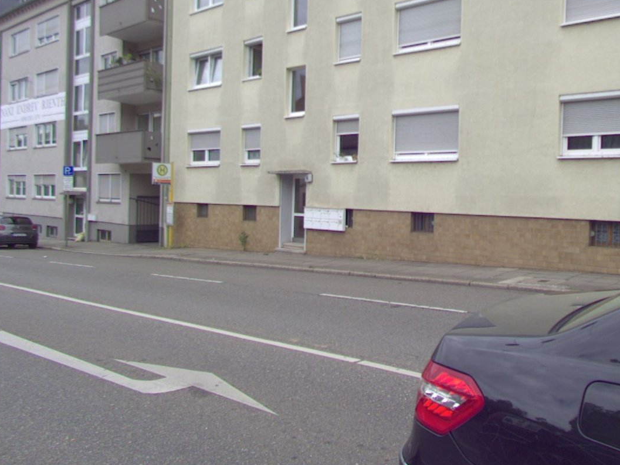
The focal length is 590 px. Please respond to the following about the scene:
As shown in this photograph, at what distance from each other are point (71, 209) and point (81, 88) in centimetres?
609

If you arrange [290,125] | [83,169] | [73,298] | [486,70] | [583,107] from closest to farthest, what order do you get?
[73,298] → [583,107] → [486,70] → [290,125] → [83,169]

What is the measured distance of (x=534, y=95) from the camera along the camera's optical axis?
41.9ft

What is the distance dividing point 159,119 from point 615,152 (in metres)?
21.1

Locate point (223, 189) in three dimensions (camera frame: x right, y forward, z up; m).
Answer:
(-3.05, 21.81, 1.52)

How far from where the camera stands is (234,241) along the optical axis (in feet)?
70.3

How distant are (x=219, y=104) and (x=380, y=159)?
8188 millimetres

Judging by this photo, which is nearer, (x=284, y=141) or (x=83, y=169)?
(x=284, y=141)

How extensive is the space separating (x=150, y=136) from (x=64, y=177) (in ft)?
17.6

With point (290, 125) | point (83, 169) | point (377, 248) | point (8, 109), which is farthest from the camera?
point (8, 109)

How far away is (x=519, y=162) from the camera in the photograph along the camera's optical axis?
13091 millimetres

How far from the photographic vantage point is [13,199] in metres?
37.7

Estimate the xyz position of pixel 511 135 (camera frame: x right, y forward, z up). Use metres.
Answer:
(4.76, 13.23, 2.23)

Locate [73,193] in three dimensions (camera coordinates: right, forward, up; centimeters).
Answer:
(-1026, 2752, 172)

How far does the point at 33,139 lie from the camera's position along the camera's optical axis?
115ft

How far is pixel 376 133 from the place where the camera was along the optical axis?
16.3 meters

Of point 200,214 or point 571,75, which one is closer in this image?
point 571,75

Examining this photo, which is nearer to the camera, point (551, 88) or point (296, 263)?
point (551, 88)

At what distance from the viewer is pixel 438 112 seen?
14.8 meters

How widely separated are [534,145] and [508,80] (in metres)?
1.69

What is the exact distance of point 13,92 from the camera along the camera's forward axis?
3832 cm

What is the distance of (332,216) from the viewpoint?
1760 centimetres

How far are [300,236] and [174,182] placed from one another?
6475 millimetres
